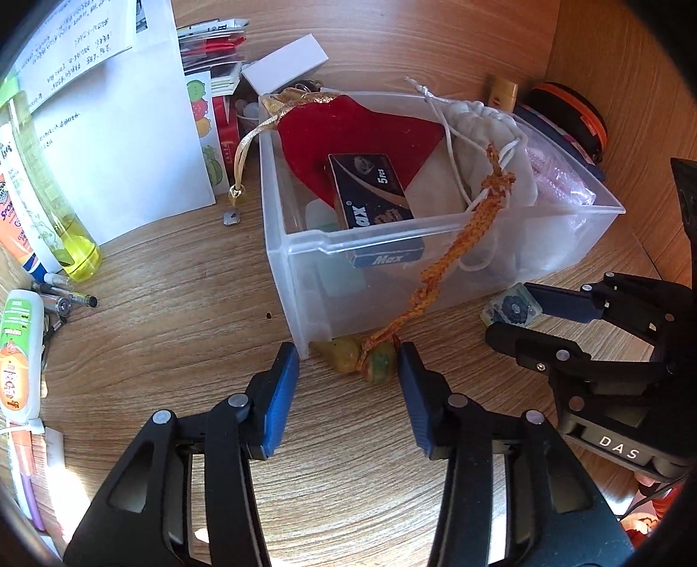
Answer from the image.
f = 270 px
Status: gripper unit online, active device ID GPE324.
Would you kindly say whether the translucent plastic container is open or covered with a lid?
Open, with no lid
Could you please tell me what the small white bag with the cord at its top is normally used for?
Holding and carrying small items
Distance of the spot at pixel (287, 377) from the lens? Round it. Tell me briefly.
Looks like 9 cm.
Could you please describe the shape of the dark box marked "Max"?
It is a small rectangular box with flat sides.
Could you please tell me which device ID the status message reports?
GPE324
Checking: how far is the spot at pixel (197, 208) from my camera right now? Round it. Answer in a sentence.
I'd say 19 cm.
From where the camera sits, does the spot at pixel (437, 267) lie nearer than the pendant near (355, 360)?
Yes.
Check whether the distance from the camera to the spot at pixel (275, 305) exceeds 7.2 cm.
Yes.
